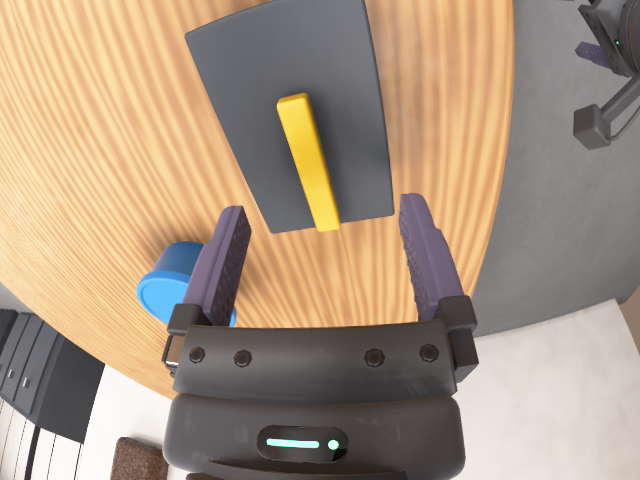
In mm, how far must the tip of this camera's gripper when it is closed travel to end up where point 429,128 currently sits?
110

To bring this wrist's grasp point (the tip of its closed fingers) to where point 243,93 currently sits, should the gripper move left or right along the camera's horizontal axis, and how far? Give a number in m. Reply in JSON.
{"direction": "left", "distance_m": 0.036}

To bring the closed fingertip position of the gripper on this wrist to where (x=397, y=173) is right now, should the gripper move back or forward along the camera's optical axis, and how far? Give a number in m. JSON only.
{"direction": "forward", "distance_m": 0.079}

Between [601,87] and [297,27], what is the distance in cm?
136.3

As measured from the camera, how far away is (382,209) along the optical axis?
0.558 ft

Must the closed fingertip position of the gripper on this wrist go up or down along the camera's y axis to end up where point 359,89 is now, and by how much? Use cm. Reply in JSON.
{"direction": "up", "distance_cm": 5.6}

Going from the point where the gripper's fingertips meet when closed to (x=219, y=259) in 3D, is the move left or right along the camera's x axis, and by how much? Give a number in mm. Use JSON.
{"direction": "left", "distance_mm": 38}

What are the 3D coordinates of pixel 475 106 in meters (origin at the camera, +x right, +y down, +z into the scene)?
(0.105, -0.090, 0.165)

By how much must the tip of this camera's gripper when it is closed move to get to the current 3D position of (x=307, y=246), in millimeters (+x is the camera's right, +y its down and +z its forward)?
(-12, 18, 139)

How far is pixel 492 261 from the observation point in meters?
1.413

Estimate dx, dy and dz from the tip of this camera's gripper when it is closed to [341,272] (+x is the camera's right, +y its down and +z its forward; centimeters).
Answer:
(2.1, 4.5, 16.5)

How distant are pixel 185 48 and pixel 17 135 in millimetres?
219

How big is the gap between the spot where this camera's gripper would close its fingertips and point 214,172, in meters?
0.122

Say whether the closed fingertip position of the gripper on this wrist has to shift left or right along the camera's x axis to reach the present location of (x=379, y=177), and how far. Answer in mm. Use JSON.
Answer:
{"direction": "right", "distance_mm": 31}

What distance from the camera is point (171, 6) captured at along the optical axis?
0.395 ft

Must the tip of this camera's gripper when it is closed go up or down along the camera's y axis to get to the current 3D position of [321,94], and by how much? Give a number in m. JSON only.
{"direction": "up", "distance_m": 0.054}

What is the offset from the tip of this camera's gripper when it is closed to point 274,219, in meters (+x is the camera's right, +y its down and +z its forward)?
(-0.029, 0.000, 0.048)

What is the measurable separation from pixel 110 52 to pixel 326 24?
0.510 feet

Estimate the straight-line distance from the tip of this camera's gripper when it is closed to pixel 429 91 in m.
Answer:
0.112

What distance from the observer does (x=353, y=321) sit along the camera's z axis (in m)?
0.369
